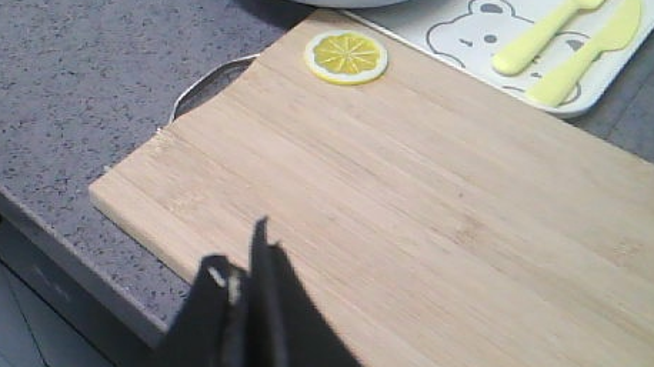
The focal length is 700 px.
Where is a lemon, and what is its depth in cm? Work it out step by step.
Position in the image: (343, 57)
Endpoints: (304, 57), (387, 57)
Size in pixels = 387 − 304 = 83 px
Real size ≈ 5.8 cm
Distance = focal length × real size / size in pixels = 700 × 5.8 / 83 = 48.9 cm
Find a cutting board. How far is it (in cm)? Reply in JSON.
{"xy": [499, 259], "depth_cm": 38.1}
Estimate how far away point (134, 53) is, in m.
0.53
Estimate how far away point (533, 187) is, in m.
0.41
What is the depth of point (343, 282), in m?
0.37
